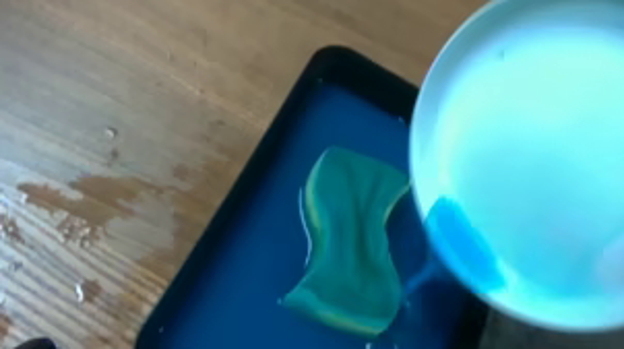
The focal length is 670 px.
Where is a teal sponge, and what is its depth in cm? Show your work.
Location: (346, 244)
Opposite edges: (335, 327), (368, 157)
Size in the image = sqrt((368 - 335)^2 + (327 - 157)^2) = 173 px
Physical size ≈ 11.7 cm
Depth = focal length * physical size / size in the image = 670 * 11.7 / 173 = 45.3 cm
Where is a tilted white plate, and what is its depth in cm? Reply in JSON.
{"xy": [558, 157], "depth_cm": 32.9}
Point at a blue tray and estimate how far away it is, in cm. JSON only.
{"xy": [261, 323], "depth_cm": 41.6}
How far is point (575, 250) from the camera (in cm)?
31.5
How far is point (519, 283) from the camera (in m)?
0.31
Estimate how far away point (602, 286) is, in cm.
30.4
